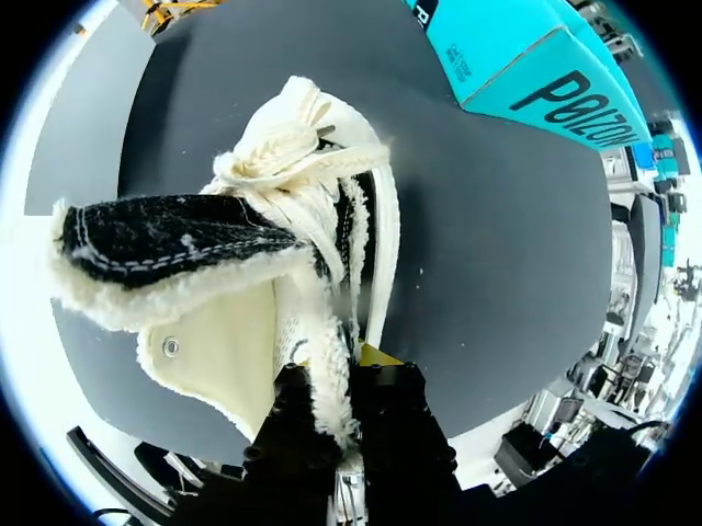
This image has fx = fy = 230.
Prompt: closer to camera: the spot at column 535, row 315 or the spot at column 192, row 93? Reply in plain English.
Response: The spot at column 192, row 93 is in front.

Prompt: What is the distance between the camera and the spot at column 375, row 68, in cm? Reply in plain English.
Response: The camera is 17 cm from the spot at column 375, row 68.

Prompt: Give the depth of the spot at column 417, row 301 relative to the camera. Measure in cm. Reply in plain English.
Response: 20 cm or so.

